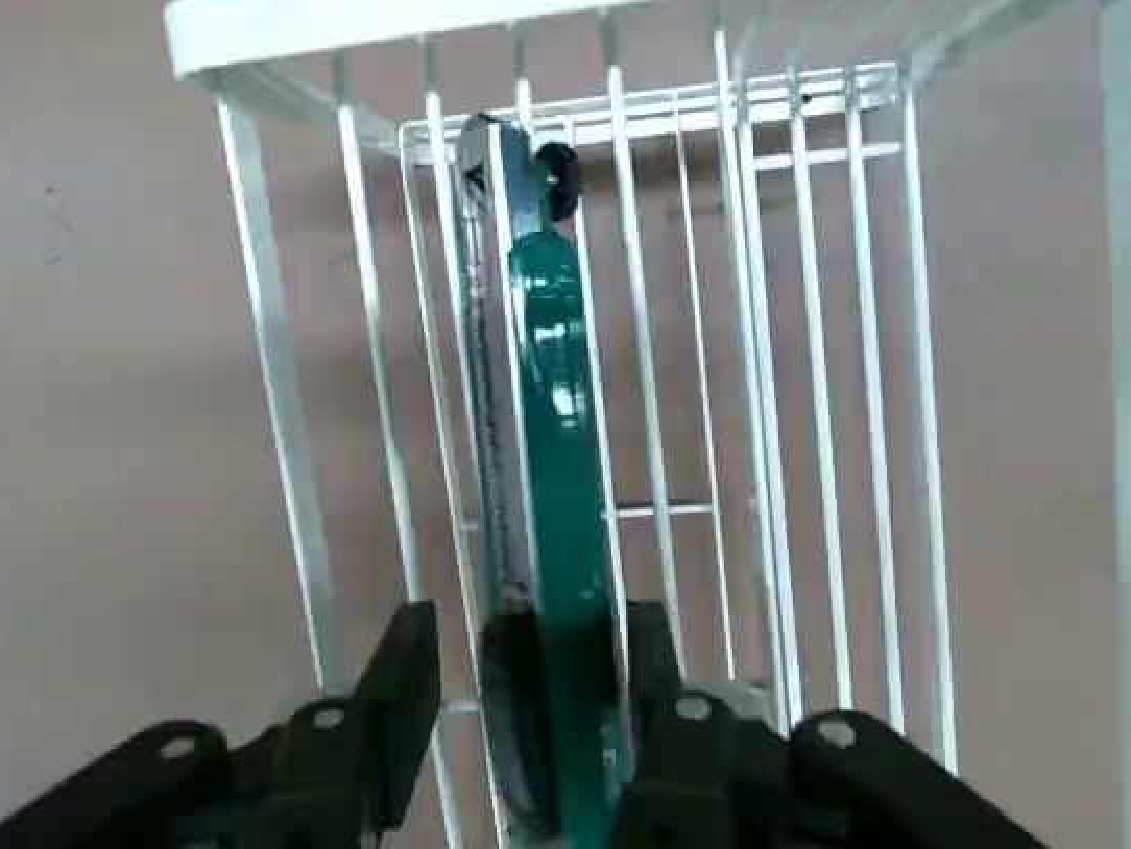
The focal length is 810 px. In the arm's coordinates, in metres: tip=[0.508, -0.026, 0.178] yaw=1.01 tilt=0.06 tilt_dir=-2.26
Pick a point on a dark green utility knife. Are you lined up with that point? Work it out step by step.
Dark green utility knife: pixel (547, 389)
Where the gripper would land: (536, 634)
Error right in the picture ≈ 0.003 m
Error up in the picture ≈ 0.048 m
Picture right, in the arm's axes = (cos(yaw), sin(yaw)) = (cos(1.01), sin(1.01)) = (0.532, 0.847)
Picture up, in the arm's axes = (-sin(yaw), cos(yaw)) = (-0.847, 0.532)
Move = error right × picture right + error up × picture up = 0.003 × (0.532, 0.847) + 0.048 × (-0.847, 0.532) = (-0.039, 0.028) m
Target = tip + move = (0.508, -0.026) + (-0.039, 0.028) = (0.469, 0.002) m
Length of the move = √((-0.039)² + 0.028²) = 0.048 m
Lined up (within 0.02 m)? 0.048 ≥ 0.02, so no
